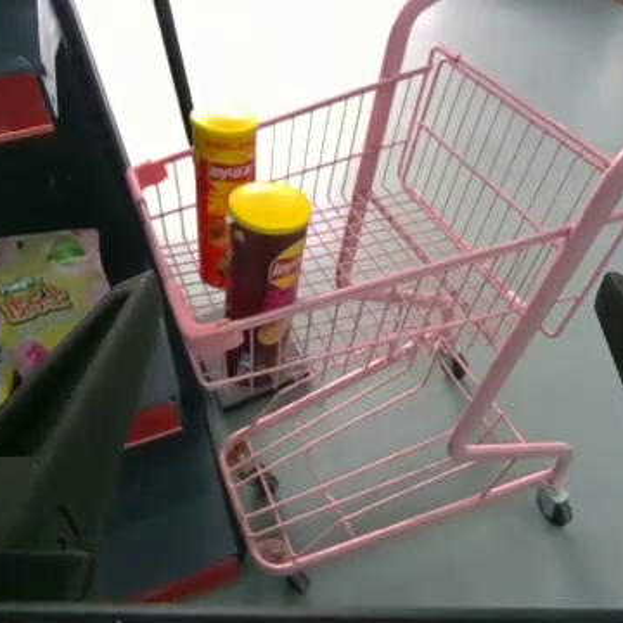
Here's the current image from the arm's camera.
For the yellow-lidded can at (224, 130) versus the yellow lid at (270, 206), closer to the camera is the yellow lid.
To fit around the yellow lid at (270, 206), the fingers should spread 6.8 cm.
